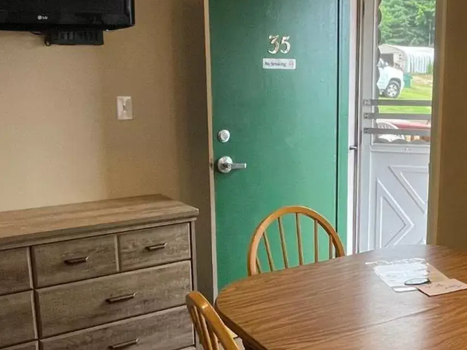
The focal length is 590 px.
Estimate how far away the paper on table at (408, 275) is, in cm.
202.0
